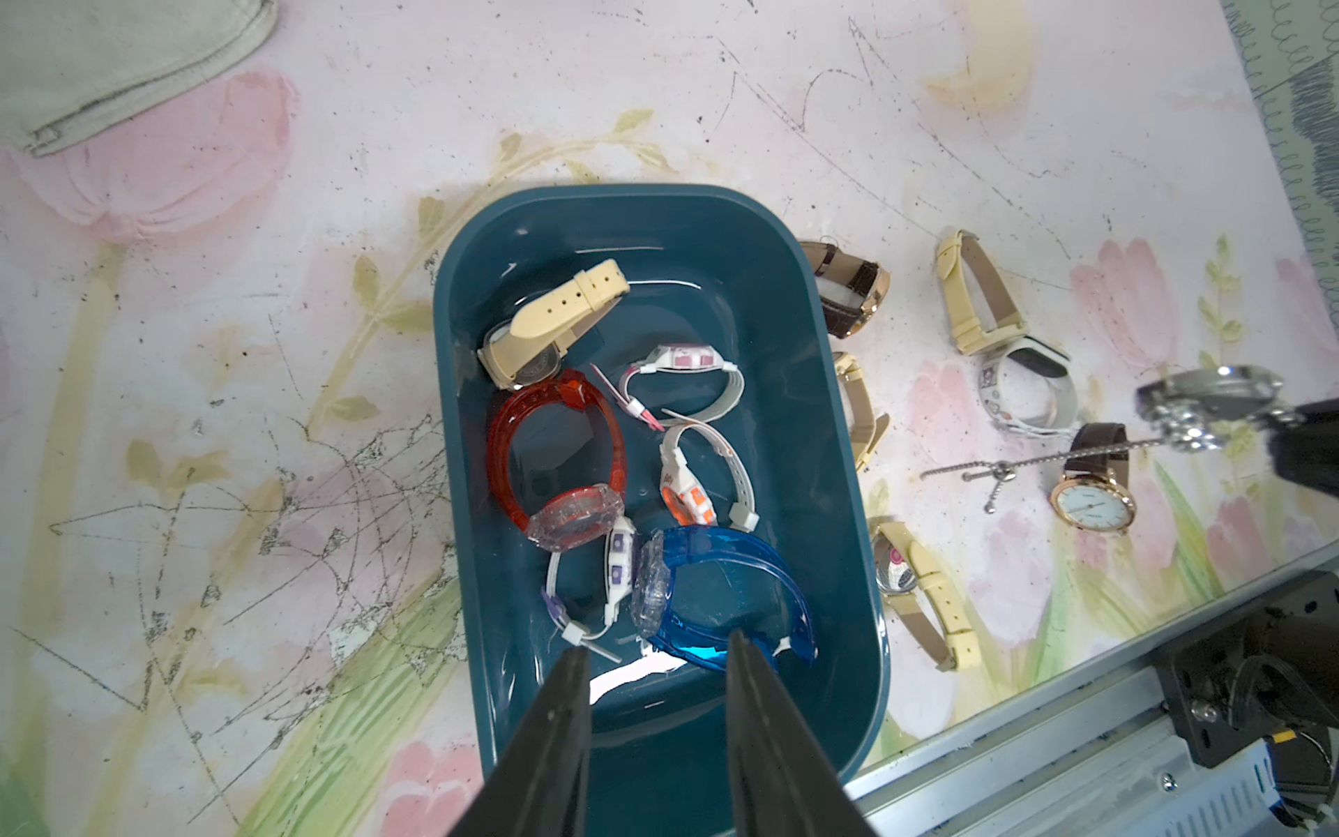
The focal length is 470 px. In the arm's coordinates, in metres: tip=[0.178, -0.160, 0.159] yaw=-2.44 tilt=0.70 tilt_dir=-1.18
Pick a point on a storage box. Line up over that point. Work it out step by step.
Storage box: pixel (796, 449)
Going straight down, the gripper lands at: (586, 575)
Error right in the picture: about 0.100 m
Error up in the picture: about 0.057 m
Picture right, in the arm's axes = (cos(yaw), sin(yaw)) = (cos(-2.44), sin(-2.44)) = (-0.764, -0.645)
Picture up, in the arm's axes = (-sin(yaw), cos(yaw)) = (0.645, -0.764)
Move = error right * picture right + error up * picture up = 0.100 * (-0.764, -0.645) + 0.057 * (0.645, -0.764) = (-0.040, -0.108) m
Goal = tip + move = (0.178, -0.160) + (-0.040, -0.108) = (0.138, -0.268) m
Length of the move = sqrt((-0.040)^2 + (-0.108)^2) = 0.115 m
Lined up before moving (within 0.02 m)? 0.115 >= 0.02, so no
